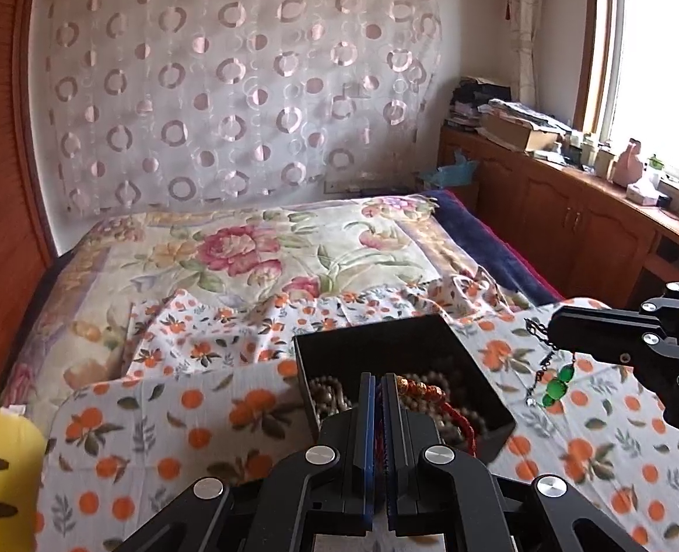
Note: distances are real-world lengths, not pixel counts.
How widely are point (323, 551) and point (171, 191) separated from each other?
2.038 m

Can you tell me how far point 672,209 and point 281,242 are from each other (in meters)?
1.642

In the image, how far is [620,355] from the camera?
0.111 meters

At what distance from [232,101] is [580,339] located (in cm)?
198.6

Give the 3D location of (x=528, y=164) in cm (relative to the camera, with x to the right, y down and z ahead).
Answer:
(89.8, -55.6, 150.3)

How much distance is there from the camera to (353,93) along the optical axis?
186.7cm

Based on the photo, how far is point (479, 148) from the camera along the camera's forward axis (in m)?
1.831

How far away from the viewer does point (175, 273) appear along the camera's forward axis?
0.963m

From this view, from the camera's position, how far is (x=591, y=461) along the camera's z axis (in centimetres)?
21.8

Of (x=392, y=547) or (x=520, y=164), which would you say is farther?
(x=520, y=164)

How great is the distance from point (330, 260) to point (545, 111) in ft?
5.611

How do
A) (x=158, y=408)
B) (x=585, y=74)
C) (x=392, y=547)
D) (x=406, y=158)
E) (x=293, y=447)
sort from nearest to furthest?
(x=392, y=547) → (x=293, y=447) → (x=158, y=408) → (x=585, y=74) → (x=406, y=158)

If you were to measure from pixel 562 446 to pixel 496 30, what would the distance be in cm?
253.3

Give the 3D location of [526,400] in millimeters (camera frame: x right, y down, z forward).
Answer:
(170, 114, 282)

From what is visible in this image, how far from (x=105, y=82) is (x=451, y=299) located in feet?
6.499

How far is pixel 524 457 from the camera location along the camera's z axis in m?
0.233

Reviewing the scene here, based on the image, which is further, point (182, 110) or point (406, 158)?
point (406, 158)

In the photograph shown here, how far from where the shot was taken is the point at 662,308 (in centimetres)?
11.5

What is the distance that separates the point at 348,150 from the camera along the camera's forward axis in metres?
2.045

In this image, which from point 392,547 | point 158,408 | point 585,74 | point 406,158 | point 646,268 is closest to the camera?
point 392,547

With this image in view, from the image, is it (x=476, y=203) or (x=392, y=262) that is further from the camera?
(x=476, y=203)

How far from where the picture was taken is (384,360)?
30.5cm

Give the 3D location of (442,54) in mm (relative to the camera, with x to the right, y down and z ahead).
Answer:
(596, -1388, 1857)
